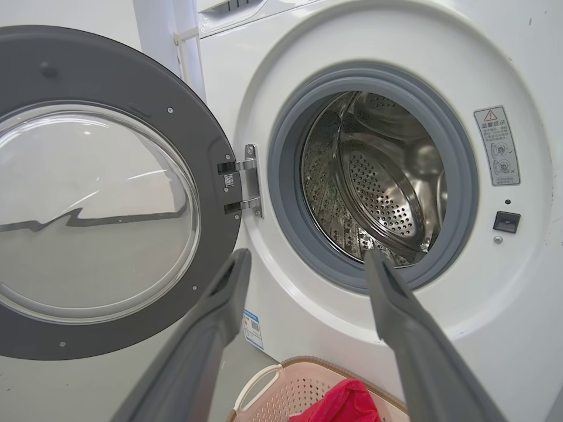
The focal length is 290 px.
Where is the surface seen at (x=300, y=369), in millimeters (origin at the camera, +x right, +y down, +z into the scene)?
(36, 298, 533)

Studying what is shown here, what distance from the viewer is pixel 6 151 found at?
33.0cm

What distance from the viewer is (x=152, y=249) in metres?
0.448

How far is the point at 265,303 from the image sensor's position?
0.625 metres

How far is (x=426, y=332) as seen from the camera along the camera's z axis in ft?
0.222

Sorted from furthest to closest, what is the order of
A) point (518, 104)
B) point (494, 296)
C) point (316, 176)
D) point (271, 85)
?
point (316, 176) > point (271, 85) > point (494, 296) > point (518, 104)

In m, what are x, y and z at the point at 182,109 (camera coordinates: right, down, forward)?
(-0.149, -0.154, 0.439)

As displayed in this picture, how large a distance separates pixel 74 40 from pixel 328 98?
328 mm

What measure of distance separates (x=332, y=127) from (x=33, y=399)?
953mm

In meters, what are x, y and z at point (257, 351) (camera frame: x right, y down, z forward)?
(-0.063, 0.366, 0.743)

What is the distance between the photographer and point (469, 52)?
0.867ft

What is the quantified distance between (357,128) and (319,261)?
0.339 metres

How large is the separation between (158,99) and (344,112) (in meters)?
0.392

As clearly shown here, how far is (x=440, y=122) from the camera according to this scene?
306mm

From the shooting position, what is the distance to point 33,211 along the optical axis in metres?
0.349

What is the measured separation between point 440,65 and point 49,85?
448 mm

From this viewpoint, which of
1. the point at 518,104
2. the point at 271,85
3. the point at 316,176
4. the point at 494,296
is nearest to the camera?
the point at 518,104

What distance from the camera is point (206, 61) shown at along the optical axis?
0.501m

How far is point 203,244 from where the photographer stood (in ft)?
1.642

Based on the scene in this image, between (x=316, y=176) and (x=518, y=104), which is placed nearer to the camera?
(x=518, y=104)

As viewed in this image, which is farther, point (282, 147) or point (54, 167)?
point (282, 147)

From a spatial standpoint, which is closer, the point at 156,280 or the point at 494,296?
the point at 494,296

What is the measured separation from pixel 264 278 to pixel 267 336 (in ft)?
0.538
